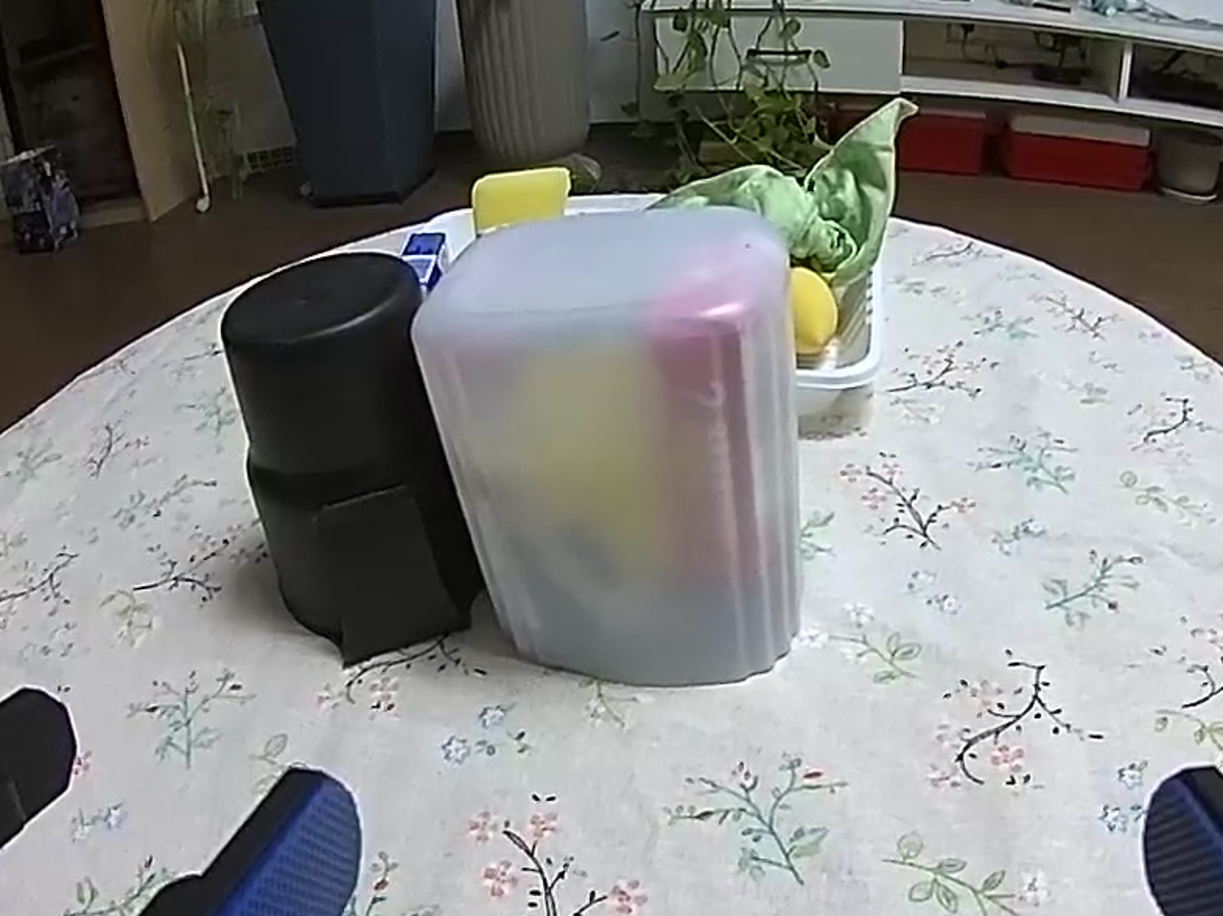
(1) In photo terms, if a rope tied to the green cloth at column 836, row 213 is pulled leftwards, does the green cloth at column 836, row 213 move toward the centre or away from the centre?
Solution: toward the centre
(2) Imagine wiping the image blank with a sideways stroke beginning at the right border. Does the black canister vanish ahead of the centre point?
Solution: no
